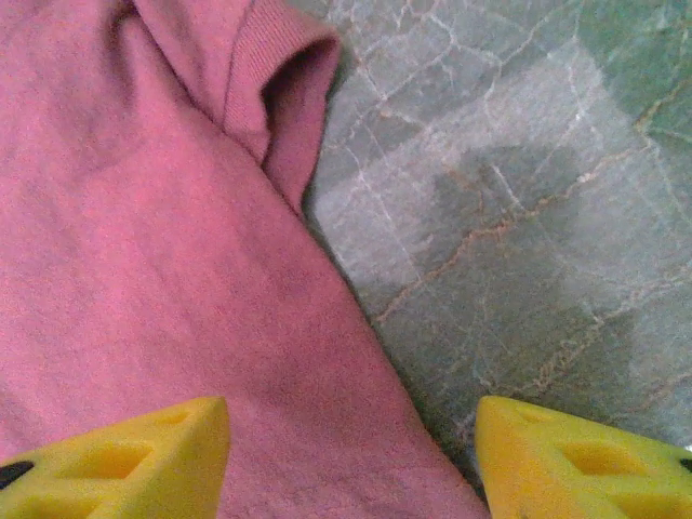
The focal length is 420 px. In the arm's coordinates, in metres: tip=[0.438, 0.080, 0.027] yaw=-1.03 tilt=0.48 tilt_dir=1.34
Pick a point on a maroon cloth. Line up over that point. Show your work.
Maroon cloth: at (167, 280)
Spot straight below the gripper: (364, 398)
Error right in the picture ~ -0.057 m
Error up in the picture ~ 0.026 m
Picture right, in the arm's axes = (cos(yaw), sin(yaw)) = (cos(-1.03), sin(-1.03)) = (0.515, -0.857)
Picture up, in the arm's axes = (-sin(yaw), cos(yaw)) = (0.857, 0.515)
Move = error right * picture right + error up * picture up = -0.057 * (0.515, -0.857) + 0.026 * (0.857, 0.515) = (-0.007, 0.062) m
Goal = tip + move = (0.438, 0.080) + (-0.007, 0.062) = (0.431, 0.142) m
Length of the move = sqrt((-0.007)**2 + 0.062**2) = 0.062 m
Lined up to begin with (within 0.02 m)? 0.062 >= 0.02, so no
